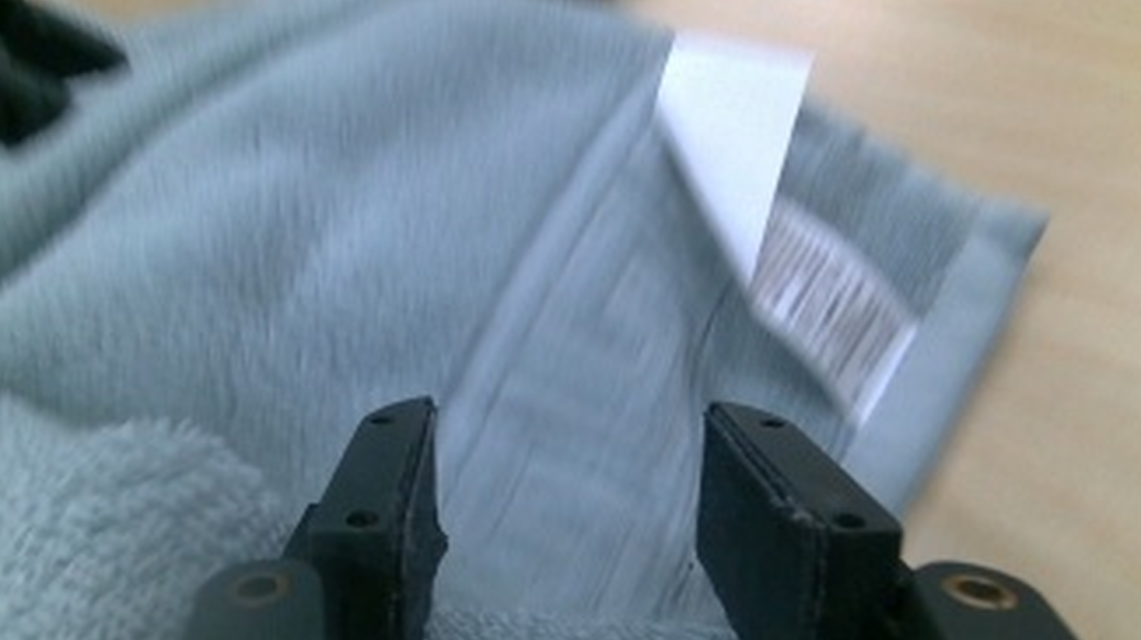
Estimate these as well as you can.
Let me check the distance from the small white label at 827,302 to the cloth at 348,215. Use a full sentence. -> Measured point to point, the small white label at 827,302 and the cloth at 348,215 are 0.122 m apart.
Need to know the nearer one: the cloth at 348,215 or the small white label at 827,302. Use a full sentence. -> The nearer to the camera, of the cloth at 348,215 and the small white label at 827,302, is the small white label.
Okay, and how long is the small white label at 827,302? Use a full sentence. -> The true length of the small white label at 827,302, not its pixel size, is 0.042 m.
